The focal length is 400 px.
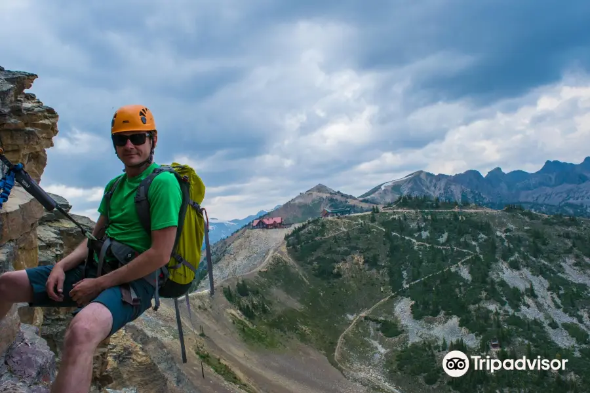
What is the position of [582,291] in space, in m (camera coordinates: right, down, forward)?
(57.68, 19.14, 79.56)

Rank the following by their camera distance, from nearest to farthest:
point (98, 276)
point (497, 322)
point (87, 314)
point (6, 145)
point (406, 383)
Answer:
1. point (87, 314)
2. point (98, 276)
3. point (6, 145)
4. point (406, 383)
5. point (497, 322)

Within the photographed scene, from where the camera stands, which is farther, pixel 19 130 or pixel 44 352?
pixel 19 130

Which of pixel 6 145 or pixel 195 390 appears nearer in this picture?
pixel 6 145

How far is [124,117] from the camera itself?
4.59m

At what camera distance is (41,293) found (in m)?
4.37

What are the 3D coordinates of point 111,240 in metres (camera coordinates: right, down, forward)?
(-2.02, 0.49, 4.35)

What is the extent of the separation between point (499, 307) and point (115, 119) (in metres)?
84.6

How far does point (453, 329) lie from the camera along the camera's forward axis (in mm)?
71000

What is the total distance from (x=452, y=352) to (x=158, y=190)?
65.3 metres

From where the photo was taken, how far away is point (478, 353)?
207ft

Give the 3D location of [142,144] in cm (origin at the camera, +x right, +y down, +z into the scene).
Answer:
(-179, -61, 466)

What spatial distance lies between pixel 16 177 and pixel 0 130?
331 inches

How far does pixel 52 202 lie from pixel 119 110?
1341 millimetres

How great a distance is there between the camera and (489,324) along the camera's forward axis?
69.8 metres

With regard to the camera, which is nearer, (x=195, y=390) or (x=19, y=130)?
(x=19, y=130)

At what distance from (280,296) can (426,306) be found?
28595 mm

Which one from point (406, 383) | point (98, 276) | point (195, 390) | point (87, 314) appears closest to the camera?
point (87, 314)

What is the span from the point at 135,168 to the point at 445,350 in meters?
71.2

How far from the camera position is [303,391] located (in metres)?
47.6

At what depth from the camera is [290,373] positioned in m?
52.4

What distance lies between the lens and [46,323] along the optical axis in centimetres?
980

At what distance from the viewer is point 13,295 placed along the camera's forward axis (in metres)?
4.31
